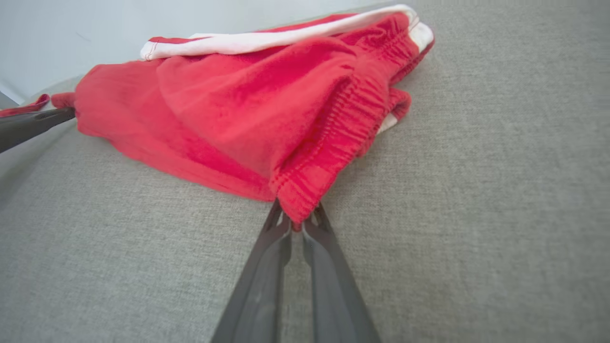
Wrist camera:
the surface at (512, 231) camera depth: 3.2 inches
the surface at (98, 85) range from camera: 7.1 inches
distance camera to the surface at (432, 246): 3.4 inches
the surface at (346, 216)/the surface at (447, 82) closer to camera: the surface at (346, 216)
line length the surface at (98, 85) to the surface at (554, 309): 11.4 inches
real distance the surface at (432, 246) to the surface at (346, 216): 1.3 inches
